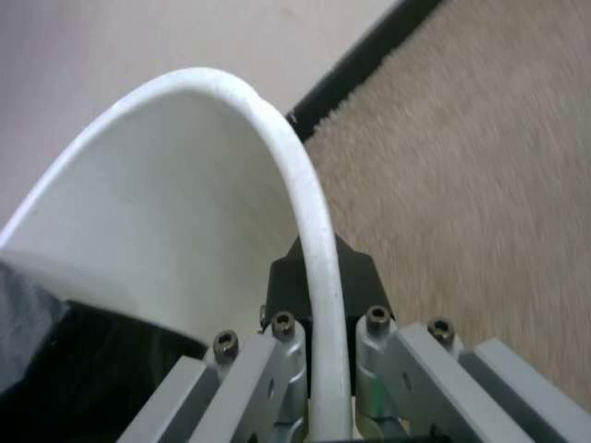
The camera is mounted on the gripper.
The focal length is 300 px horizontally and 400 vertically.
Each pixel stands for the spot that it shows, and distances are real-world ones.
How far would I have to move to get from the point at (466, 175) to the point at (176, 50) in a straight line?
The distance is about 406 millimetres.
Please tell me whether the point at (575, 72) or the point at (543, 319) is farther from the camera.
The point at (575, 72), I'd say.
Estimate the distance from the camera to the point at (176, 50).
403 millimetres.
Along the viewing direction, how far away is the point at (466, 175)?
Roughly 388 millimetres.
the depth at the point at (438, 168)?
It's roughly 408 millimetres from the lens.
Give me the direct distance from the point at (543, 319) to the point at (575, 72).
Close to 248 millimetres.
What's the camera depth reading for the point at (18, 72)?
That's 331 millimetres.
